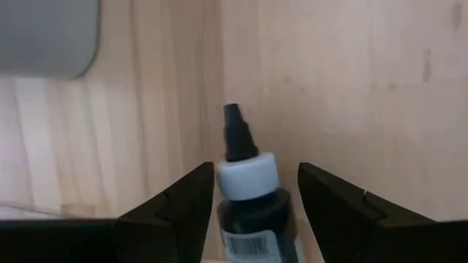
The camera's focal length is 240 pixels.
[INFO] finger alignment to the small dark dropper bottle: 0.1 inches to the left and 0.0 inches down.
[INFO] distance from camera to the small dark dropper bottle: 3.4 inches.
